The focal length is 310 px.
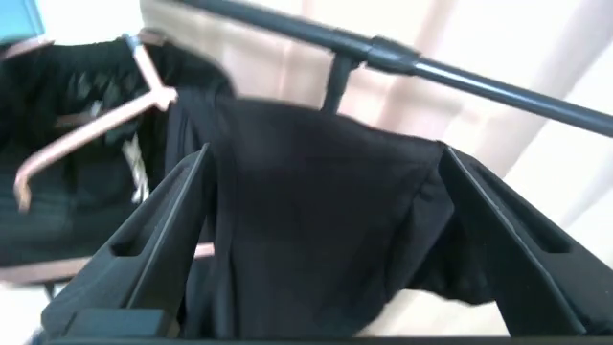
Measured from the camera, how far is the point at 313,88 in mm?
624

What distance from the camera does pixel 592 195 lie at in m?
0.619

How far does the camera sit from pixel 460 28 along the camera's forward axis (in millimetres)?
526

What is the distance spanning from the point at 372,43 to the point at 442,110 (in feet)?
1.111

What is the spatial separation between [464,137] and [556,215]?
10.82 inches

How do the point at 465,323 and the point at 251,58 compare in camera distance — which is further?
the point at 465,323

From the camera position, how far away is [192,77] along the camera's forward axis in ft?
1.776

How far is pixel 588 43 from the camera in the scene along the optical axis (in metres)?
0.493

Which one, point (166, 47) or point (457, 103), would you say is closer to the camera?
point (166, 47)

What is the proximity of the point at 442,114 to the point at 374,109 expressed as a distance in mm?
136

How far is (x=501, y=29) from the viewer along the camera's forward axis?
0.501 m

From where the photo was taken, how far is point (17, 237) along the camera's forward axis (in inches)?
20.70

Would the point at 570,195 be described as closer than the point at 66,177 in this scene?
No

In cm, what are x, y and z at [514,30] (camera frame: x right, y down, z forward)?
(33.6, -23.3, 50.1)

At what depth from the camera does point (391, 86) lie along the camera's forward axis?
621 mm

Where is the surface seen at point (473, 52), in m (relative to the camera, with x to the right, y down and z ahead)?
(0.286, -0.209, 0.532)

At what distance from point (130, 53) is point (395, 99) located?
1.577ft

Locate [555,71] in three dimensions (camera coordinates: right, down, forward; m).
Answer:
(0.425, -0.176, 0.531)

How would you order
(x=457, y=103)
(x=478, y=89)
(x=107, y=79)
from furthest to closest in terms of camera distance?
(x=457, y=103) > (x=107, y=79) > (x=478, y=89)

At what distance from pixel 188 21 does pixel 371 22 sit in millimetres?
333

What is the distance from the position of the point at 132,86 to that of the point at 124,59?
1.69 inches

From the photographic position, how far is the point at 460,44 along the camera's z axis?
0.537m

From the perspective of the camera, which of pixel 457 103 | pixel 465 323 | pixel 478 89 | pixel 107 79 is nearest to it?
pixel 478 89
